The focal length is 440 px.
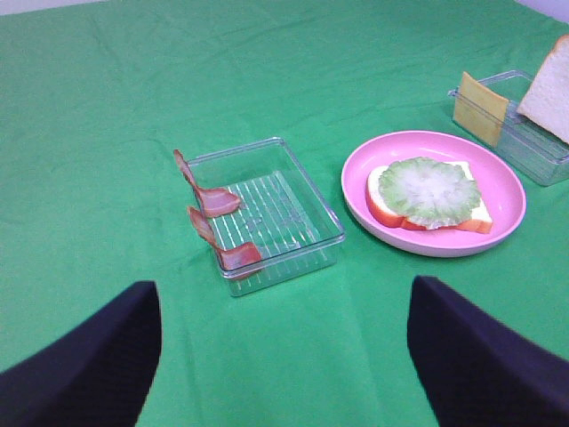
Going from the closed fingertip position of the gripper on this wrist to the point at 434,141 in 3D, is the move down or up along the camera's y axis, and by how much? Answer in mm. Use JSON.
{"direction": "up", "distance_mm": 102}

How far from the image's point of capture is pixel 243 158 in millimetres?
570

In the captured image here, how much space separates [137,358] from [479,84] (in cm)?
61.3

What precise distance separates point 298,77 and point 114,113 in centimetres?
32.2

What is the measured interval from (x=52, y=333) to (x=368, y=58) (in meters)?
0.69

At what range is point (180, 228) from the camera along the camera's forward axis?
524 mm

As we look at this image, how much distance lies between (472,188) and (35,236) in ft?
1.70

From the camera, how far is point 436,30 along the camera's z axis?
0.93m

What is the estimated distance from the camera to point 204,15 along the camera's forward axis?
1.03m

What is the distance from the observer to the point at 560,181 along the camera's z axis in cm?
56.8

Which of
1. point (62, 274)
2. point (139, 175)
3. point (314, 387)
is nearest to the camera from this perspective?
point (314, 387)

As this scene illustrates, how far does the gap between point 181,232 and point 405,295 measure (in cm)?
26.1

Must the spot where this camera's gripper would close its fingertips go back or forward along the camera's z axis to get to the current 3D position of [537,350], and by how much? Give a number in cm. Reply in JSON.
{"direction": "back", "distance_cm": 3.8}

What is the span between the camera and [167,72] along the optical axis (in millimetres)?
821

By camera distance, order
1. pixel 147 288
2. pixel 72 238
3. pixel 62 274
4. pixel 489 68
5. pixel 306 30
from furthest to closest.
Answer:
pixel 306 30 → pixel 489 68 → pixel 72 238 → pixel 62 274 → pixel 147 288

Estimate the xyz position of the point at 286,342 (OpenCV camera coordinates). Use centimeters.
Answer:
(0.4, 13.9, 41.2)

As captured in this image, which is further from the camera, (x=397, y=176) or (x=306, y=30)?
(x=306, y=30)

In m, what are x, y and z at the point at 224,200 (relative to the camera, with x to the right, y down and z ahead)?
(-0.073, 0.008, 0.551)

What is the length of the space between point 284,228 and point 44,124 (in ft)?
1.45

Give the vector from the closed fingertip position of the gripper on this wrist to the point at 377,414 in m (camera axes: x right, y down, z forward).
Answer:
(0.078, 0.150, 0.244)

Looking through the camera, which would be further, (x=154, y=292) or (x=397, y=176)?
(x=397, y=176)

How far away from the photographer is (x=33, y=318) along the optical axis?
43.8 centimetres

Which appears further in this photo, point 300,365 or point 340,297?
point 340,297

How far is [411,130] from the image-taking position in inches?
23.66

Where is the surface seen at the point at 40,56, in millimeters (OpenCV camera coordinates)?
(-483, -274, 883)

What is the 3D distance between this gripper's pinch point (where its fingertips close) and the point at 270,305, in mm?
331

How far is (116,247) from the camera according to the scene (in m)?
0.50
